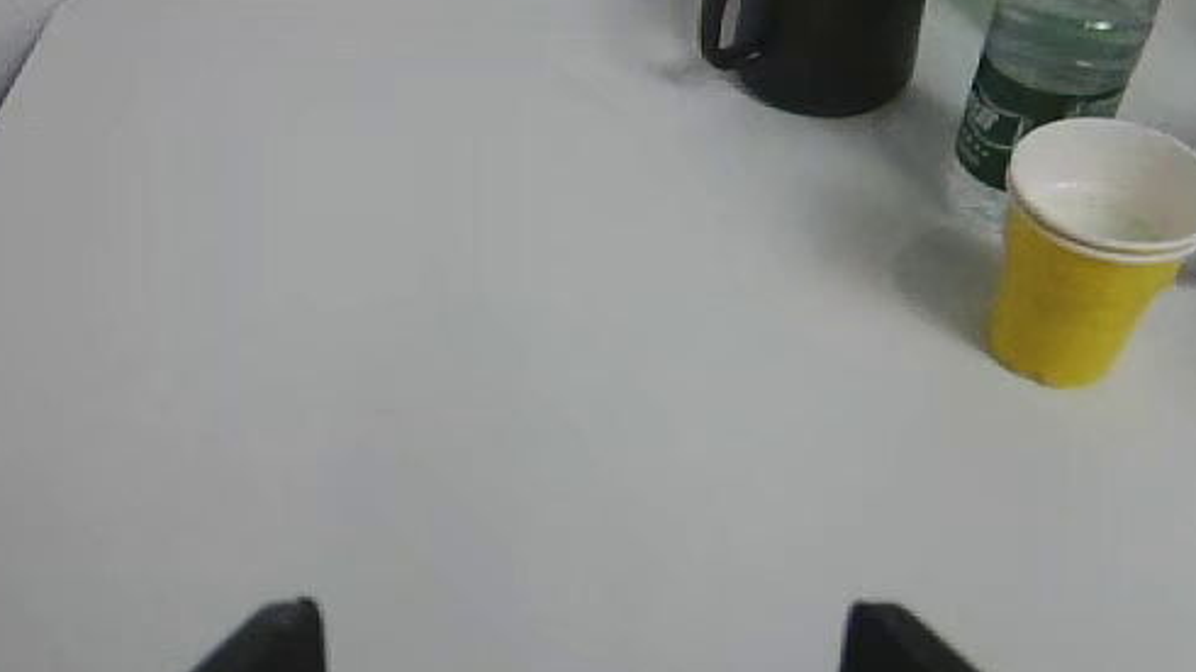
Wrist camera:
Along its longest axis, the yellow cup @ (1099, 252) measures 0.097 m.
